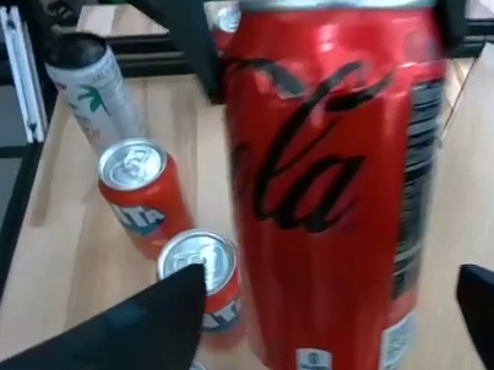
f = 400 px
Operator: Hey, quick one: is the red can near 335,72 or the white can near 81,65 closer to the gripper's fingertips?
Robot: red can
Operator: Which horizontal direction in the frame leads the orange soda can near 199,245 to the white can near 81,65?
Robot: left
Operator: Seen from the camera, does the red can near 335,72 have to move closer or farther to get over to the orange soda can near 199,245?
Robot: farther
